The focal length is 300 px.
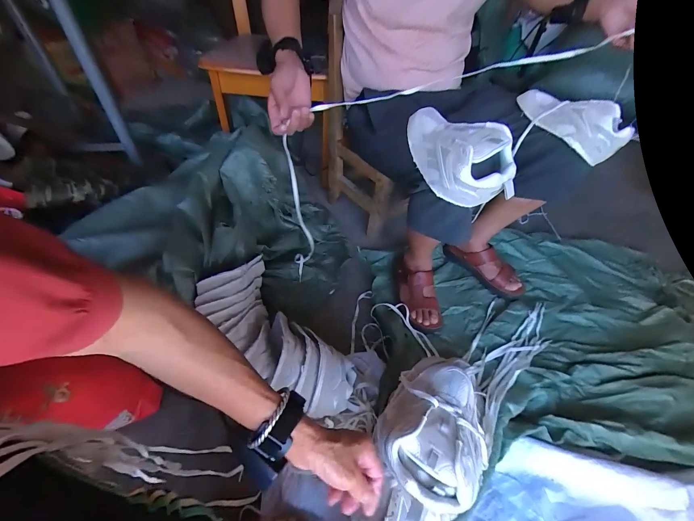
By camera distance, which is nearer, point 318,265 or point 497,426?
point 497,426

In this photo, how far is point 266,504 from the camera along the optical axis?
550 millimetres

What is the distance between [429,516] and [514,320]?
599mm

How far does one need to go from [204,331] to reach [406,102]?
69.2 centimetres

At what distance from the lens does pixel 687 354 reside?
811mm

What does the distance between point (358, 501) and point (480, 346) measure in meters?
0.594

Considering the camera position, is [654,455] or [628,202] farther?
[628,202]

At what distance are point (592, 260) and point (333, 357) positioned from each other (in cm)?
111.6

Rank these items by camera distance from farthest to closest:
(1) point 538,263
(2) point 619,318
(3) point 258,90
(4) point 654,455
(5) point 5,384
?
1. (3) point 258,90
2. (1) point 538,263
3. (2) point 619,318
4. (4) point 654,455
5. (5) point 5,384

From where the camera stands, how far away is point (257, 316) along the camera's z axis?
757 mm

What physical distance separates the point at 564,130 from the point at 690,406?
0.726m

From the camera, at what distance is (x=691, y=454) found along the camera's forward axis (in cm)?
64.5

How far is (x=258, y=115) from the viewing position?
7.364 ft

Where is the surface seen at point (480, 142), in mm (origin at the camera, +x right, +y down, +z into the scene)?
(228, -202, 509)

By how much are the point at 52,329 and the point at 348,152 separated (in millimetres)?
1294

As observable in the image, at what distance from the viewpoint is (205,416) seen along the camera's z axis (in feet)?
2.202

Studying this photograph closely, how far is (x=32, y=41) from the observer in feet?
3.649

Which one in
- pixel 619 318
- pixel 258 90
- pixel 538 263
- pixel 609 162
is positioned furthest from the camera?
pixel 258 90

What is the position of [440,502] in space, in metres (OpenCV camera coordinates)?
(0.125, 0.321, 0.396)

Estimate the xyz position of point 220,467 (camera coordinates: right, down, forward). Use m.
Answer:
(-0.247, 0.405, 0.583)

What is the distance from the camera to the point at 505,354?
789 mm

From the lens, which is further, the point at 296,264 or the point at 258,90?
the point at 258,90

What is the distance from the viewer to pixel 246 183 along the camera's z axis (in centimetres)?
111.1
